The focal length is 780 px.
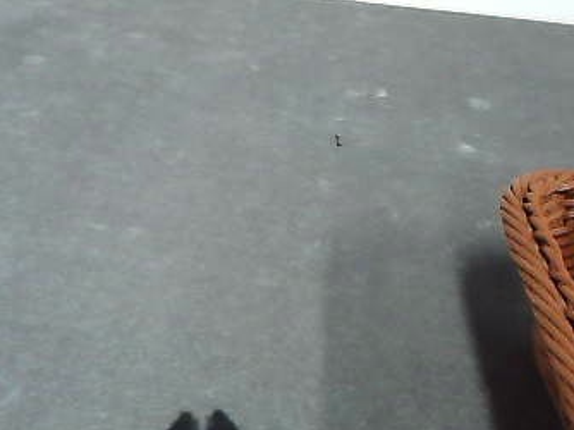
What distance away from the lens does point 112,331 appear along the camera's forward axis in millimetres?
317

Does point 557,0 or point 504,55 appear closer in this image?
point 504,55

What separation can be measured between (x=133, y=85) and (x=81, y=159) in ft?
0.36

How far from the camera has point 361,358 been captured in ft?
1.06

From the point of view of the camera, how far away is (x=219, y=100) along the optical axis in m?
0.52

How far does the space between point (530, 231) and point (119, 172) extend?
0.22 meters

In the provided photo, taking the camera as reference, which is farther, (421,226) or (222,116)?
(222,116)

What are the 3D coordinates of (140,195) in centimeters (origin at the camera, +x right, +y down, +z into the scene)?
(-7.8, -1.1, 40.9)

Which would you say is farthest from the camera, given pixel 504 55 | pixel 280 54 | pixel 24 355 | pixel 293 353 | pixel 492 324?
pixel 504 55

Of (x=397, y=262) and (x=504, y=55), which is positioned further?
(x=504, y=55)

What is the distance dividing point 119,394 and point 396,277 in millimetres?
148

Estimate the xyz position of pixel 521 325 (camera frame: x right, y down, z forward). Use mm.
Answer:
(103, 49, 355)

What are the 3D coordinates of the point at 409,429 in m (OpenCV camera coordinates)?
(0.045, 0.080, 0.293)

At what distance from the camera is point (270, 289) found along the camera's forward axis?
1.161ft

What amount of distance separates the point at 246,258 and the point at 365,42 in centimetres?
33.4

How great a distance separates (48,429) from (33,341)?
0.156ft

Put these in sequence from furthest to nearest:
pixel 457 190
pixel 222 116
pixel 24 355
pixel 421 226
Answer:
pixel 222 116
pixel 457 190
pixel 421 226
pixel 24 355

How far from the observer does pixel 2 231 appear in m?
0.37

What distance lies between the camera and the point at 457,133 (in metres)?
0.52

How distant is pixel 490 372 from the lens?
0.33 meters

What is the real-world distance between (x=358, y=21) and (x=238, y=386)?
0.47m

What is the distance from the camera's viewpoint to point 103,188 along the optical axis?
410 mm

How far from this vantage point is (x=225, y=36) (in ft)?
2.08
